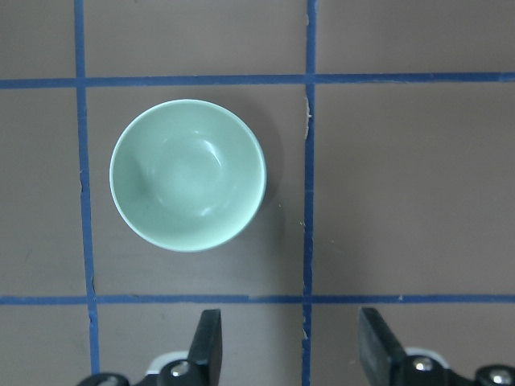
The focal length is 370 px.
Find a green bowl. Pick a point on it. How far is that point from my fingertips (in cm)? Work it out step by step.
Where the fingertips would meet: pixel (288, 328), depth ≈ 16.0 cm
Green bowl: pixel (188, 169), depth ≈ 39.7 cm
Forward = object depth - fingertip depth = 39.7 - 16.0 = 23.7 cm
Right of the fingertips ≈ -8.8 cm
Down from the fingertips ≈ -8.4 cm
Straight-line distance = √(forward² + right² + down²) = √(23.7² + (-8.8)² + (-8.4)²) = 26.6 cm
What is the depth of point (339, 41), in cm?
38.8
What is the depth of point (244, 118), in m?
0.40
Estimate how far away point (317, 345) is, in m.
0.42
